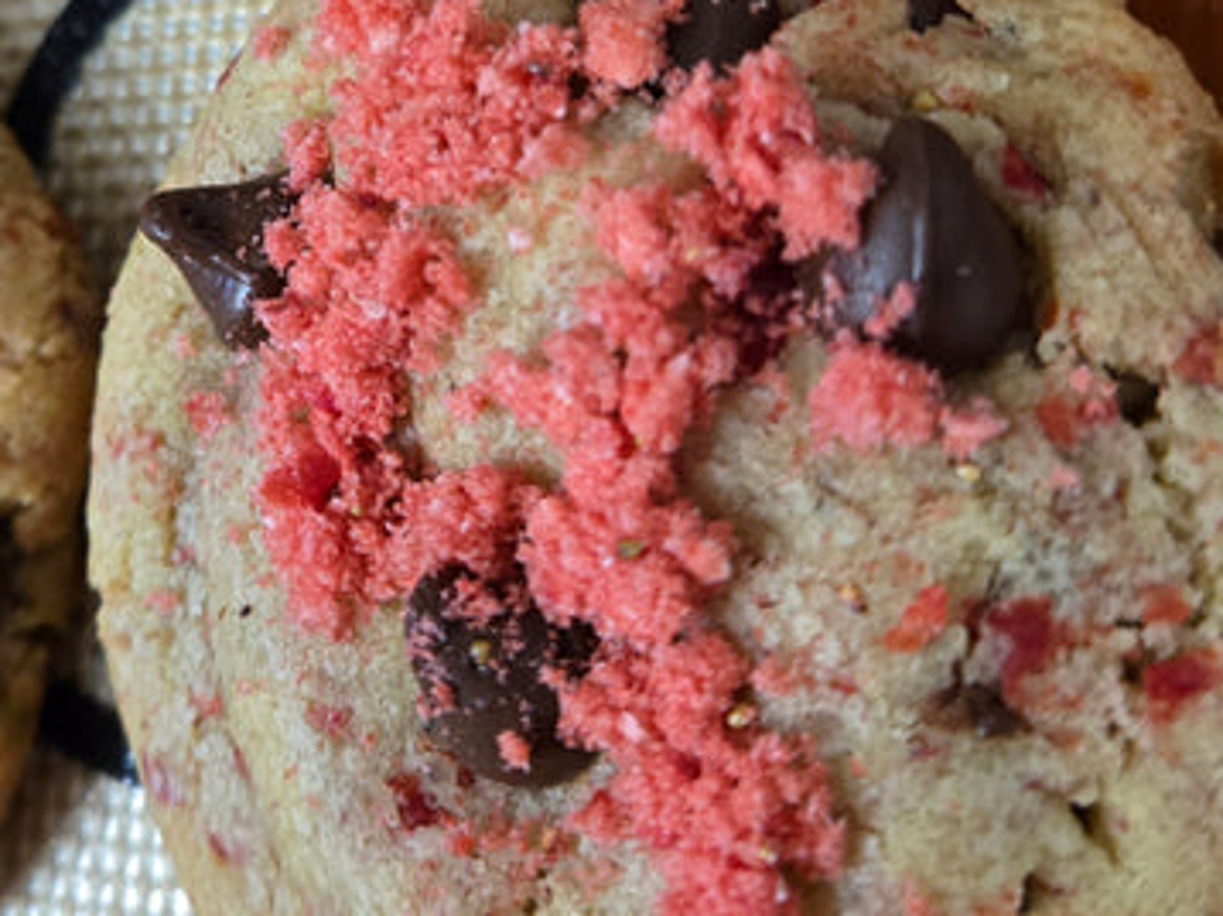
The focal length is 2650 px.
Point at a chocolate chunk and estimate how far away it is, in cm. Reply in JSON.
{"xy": [930, 258], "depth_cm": 13.6}
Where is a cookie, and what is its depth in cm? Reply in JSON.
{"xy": [719, 517], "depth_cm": 14.3}
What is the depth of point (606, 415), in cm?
14.2
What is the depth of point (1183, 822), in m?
0.147
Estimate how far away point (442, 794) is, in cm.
15.1
